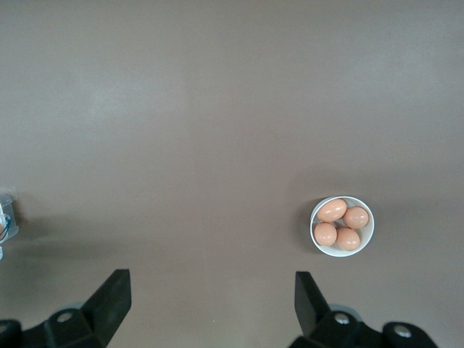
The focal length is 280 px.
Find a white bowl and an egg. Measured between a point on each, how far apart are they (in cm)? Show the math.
White bowl: at (365, 232), depth ~ 53.6 cm
Egg: at (332, 210), depth ~ 52.3 cm
Offset across the image ~ 8.0 cm
Depth offset = 53.6 - 52.3 = 1.3 cm
Distance = sqrt(offset across the image**2 + depth offset**2) = sqrt(8.0**2 + 1.3**2) = 8.1 cm
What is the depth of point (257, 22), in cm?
50.1
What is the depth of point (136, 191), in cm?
56.5
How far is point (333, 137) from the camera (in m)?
0.536
